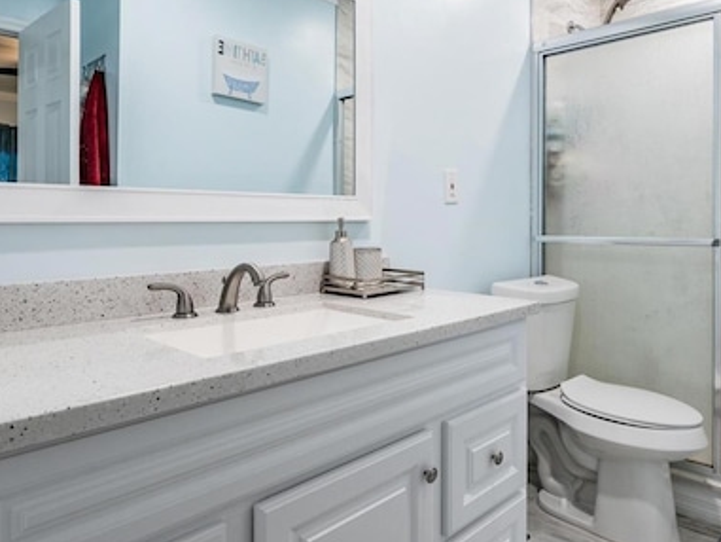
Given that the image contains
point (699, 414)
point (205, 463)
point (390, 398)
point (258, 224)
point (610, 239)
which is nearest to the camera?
point (205, 463)

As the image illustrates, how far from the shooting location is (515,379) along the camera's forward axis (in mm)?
1404

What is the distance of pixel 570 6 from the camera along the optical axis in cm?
261

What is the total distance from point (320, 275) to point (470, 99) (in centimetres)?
96

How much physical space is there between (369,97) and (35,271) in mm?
1020

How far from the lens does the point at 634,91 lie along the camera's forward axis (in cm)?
209

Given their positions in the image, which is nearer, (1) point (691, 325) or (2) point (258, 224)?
(2) point (258, 224)

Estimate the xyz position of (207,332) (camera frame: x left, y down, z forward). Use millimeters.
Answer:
(322, 127, 1242)

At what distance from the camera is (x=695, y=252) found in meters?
1.98

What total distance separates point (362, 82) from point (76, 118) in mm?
811

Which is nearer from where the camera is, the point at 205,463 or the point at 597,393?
the point at 205,463

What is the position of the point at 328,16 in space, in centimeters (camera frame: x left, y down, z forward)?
(9, -75, 162)

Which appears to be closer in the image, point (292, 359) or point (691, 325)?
point (292, 359)

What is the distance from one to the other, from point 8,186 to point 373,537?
94cm

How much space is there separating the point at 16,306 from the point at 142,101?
1.69 ft

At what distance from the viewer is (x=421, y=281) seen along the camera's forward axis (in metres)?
1.68

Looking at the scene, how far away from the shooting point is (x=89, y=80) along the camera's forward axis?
1217 mm

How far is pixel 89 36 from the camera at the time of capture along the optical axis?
3.94ft

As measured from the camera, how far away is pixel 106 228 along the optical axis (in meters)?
1.24

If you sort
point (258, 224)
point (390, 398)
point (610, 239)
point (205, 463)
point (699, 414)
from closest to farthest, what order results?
point (205, 463) < point (390, 398) < point (258, 224) < point (699, 414) < point (610, 239)

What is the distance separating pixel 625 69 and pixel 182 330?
6.28ft

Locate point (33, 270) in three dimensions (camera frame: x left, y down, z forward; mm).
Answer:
(633, -6, 1152)

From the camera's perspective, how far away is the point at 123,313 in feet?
4.12
